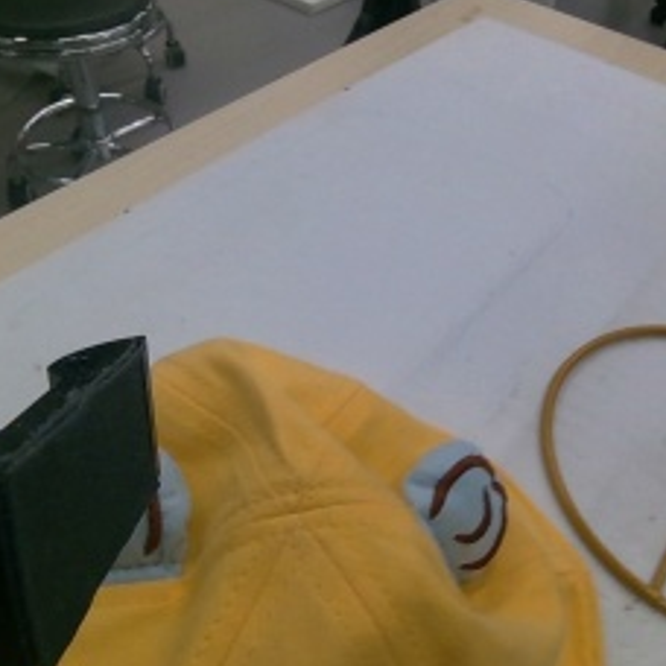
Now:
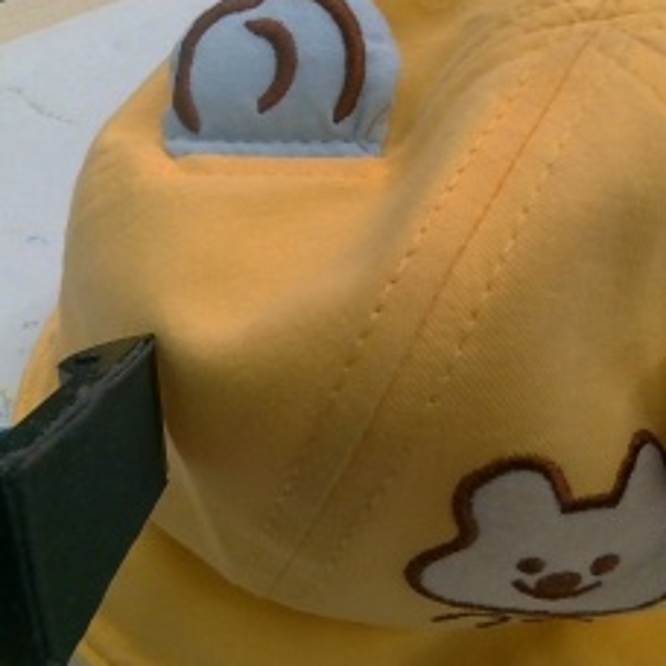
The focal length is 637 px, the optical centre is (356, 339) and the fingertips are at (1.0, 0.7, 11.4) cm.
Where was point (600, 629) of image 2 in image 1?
out of view
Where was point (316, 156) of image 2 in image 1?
[134, 581]
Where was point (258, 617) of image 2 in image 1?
out of view
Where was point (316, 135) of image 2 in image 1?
[134, 565]
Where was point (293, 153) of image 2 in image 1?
[118, 580]
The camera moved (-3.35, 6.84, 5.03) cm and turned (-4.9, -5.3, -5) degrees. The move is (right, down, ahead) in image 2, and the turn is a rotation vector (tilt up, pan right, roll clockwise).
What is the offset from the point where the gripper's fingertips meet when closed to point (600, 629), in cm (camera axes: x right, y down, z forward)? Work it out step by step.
Same point in image 1: out of view, so can't triangulate
Estimated depth ≈ 12.6 cm
Right of the camera = (x - centre x) × depth / focal length = (600 - 356) × 12.6 / 637 = 4.8 cm
Down from the camera = (y - centre y) × depth / focal length = (629 - 339) × 12.6 / 637 = 5.7 cm
From the fingertips = (right, down, depth) - fingertips = (4.8, 5.7, 12.6) - (1.0, 0.7, 11.4) = (3.8, 5.0, 1.2) cm
Between the fingers? no
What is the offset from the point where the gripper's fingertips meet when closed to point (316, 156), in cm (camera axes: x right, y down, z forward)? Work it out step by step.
Same point in image 1: (134, 581)
Lens distortion: small
Without the rotation = (134, 581) rotated by (4.9, 5.3, 5) degrees = (186, 498)
Parallax in y = 498 - 156 = 342 px
Pixels from centre = 498 - 339 = 159 px
Depth = (focal length × move down - pixels from centre × move ahead) / parallax = (637 × 6.84 - 159 × 5.03) / 342 = (4357.08 - 799.77) / 342 = 3557.31 / 342 = 10.4 cm
Right of the camera = (x - centre x) × depth / focal length = (316 - 356) × 10.4 / 637 = -0.7 cm
Down from the camera = (y - centre y) × depth / focal length = (156 - 339) × 10.4 / 637 = -3.0 cm
From the fingertips = (right, down, depth) - fingertips = (-0.7, -3.0, 10.4) - (1.0, 0.7, 11.4) = (-1.7, -3.7, -1.0) cm
Between the fingers? no
